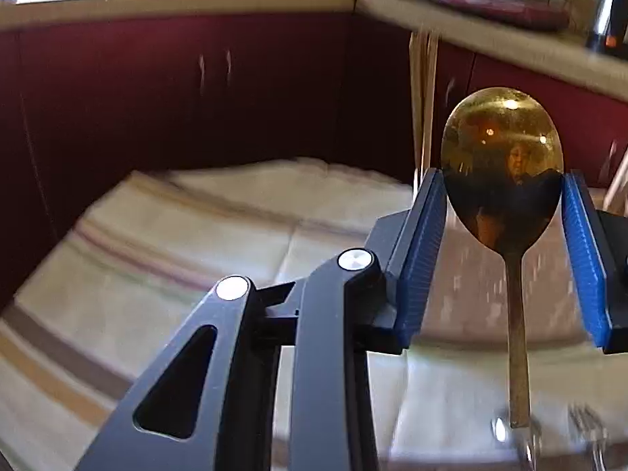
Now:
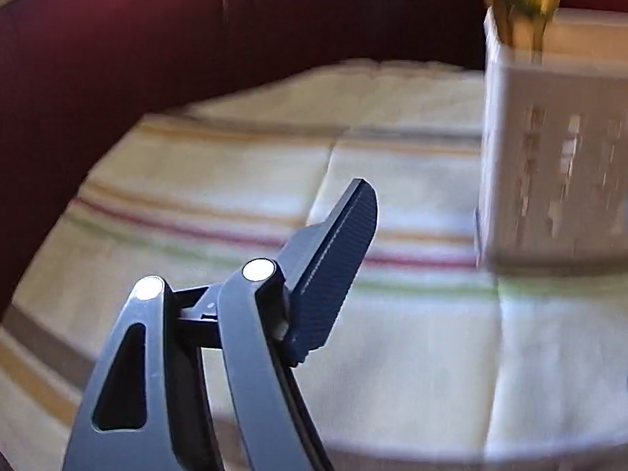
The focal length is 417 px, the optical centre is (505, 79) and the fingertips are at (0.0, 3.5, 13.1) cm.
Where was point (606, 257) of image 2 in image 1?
[484, 339]
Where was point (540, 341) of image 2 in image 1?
[432, 389]
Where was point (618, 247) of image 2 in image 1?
[493, 333]
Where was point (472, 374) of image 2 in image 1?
[384, 403]
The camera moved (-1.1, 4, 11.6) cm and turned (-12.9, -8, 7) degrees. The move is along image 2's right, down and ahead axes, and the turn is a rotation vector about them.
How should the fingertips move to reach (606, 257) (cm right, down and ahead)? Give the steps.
Match in image 1: (484, 339)
Lens distortion: too large to triangulate
Depth ≈ 23.0 cm
Right of the camera ≈ 6.1 cm
Down from the camera ≈ 10.7 cm
Offset = (right, down, depth) − fingertips = (6.1, 10.7, 23.0) − (0.0, 3.5, 13.1) = (6.1, 7.2, 9.9) cm
Between the fingers? no
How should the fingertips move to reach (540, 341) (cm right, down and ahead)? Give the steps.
Match in image 1: (432, 389)
Lens distortion: too large to triangulate
Depth ≈ 19.4 cm
Right of the camera ≈ 1.9 cm
Down from the camera ≈ 14.3 cm
Offset = (right, down, depth) − fingertips = (1.9, 14.3, 19.4) − (0.0, 3.5, 13.1) = (1.9, 10.8, 6.3) cm
Between the fingers? no
